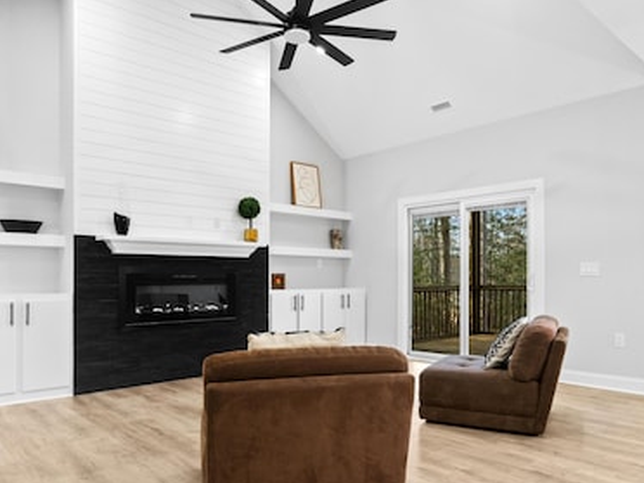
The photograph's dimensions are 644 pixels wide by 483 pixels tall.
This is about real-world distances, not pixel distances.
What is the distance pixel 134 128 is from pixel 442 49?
327 cm

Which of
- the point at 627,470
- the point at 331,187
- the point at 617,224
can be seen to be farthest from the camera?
the point at 331,187

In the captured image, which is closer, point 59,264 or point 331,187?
point 59,264

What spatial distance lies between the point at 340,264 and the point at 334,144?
1719mm

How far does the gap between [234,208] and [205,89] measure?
1.33 metres

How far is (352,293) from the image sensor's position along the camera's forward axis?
7519 mm

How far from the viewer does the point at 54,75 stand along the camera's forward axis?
18.2 ft

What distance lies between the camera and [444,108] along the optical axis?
21.2ft

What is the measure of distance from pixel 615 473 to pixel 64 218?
4963 millimetres

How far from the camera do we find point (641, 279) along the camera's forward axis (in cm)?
505

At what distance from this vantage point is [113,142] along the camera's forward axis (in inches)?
215

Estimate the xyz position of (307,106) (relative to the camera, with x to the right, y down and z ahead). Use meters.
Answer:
(-0.20, -1.82, 7.59)

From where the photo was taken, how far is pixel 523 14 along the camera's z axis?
5.09 m

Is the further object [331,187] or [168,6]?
[331,187]

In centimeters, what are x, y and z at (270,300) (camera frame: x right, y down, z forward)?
(-61, 72, 656)

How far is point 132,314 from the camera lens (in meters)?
5.44

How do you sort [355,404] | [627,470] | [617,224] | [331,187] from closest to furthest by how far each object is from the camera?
1. [355,404]
2. [627,470]
3. [617,224]
4. [331,187]

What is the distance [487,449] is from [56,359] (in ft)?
12.5

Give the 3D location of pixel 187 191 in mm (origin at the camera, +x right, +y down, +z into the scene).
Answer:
(-1436, -524, 5939)

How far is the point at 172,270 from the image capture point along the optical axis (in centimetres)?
571

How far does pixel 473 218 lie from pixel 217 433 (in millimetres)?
5062

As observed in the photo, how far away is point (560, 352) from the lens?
3.63 metres
